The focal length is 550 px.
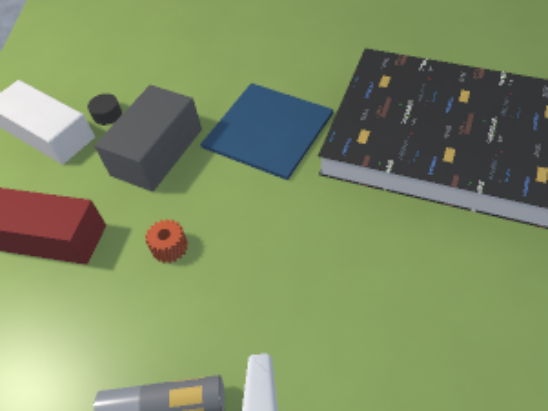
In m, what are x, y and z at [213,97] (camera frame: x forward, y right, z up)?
(0.481, -0.052, 0.094)

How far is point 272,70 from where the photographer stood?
1.627 feet

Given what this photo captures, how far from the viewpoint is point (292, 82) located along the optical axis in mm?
483

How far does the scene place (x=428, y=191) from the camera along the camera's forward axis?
0.389 metres

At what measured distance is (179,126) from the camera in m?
0.426

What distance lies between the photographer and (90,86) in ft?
1.657

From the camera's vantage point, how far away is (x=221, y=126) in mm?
453

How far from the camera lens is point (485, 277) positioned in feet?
1.164

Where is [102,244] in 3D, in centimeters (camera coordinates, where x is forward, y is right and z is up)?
(40.0, -12.2, -2.8)

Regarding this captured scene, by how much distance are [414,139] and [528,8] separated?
9.01 inches

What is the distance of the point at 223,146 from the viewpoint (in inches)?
17.30
